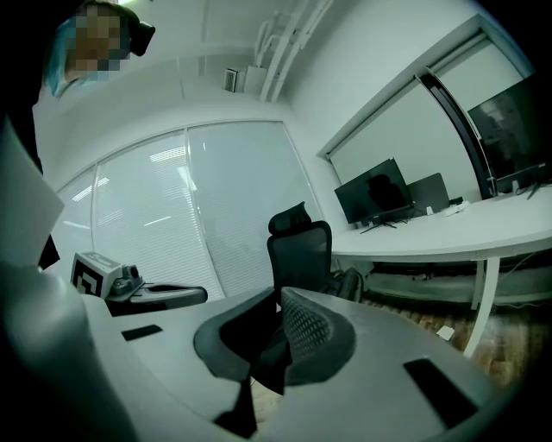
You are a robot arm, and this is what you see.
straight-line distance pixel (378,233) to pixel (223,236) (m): 1.22
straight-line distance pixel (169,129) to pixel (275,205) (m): 1.46
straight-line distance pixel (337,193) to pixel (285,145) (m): 0.87
